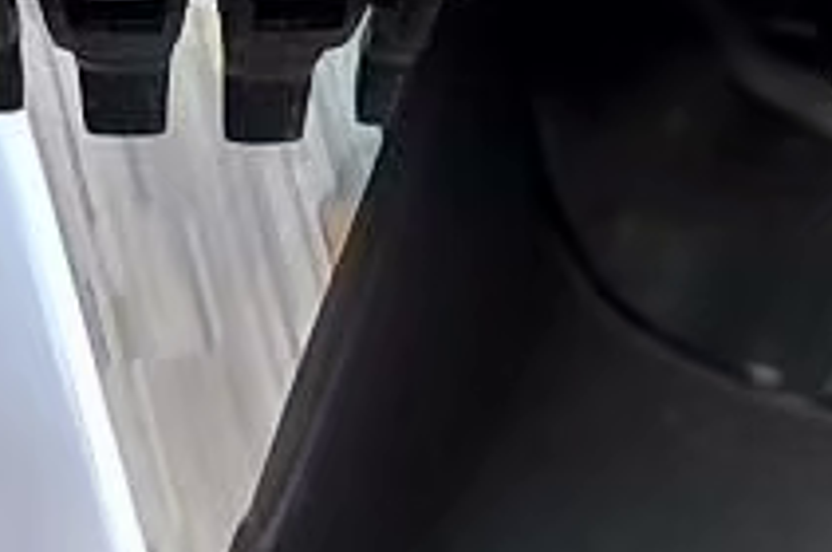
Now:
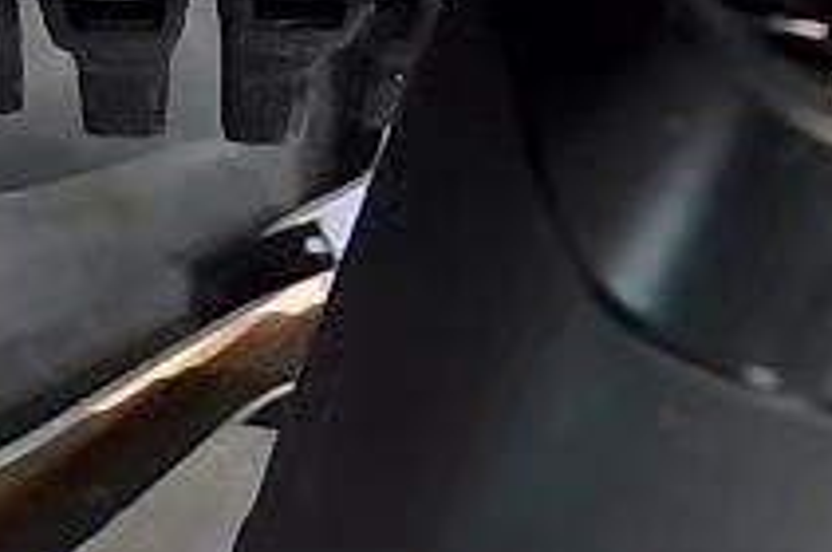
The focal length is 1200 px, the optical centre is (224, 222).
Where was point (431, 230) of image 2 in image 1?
on the gripper
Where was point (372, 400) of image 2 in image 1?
on the gripper
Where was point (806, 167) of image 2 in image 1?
on the gripper
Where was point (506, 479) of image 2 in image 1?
on the gripper
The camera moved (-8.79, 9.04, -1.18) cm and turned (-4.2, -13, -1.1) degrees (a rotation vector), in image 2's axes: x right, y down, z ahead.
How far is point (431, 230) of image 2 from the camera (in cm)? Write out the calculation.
Same point in image 1: it moves with the camera, so can't triangulate
Estimated depth ≈ 6.3 cm
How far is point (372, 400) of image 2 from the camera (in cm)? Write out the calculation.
Same point in image 1: it moves with the camera, so can't triangulate
Estimated depth ≈ 6.6 cm
